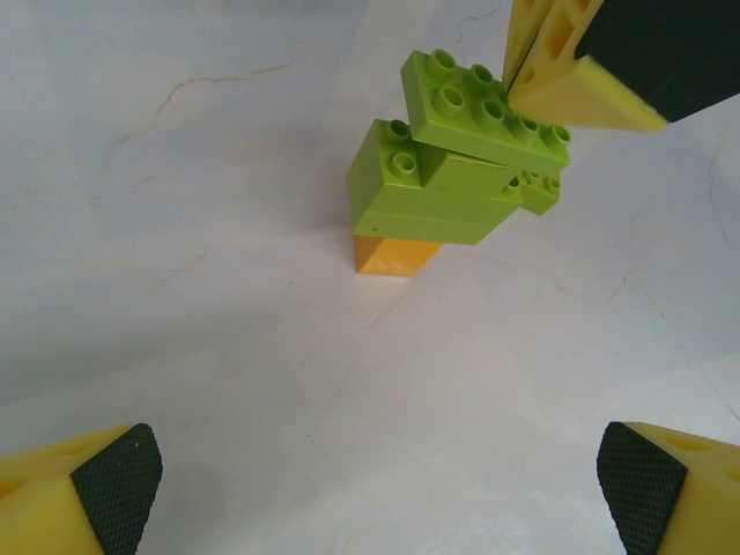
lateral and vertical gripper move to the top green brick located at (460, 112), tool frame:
right: 2.6 centimeters, up: 5.7 centimeters
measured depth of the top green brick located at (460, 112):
14.4 centimeters
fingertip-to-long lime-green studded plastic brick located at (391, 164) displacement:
right: 0.5 centimeters, up: 3.7 centimeters, forward: 9.6 centimeters
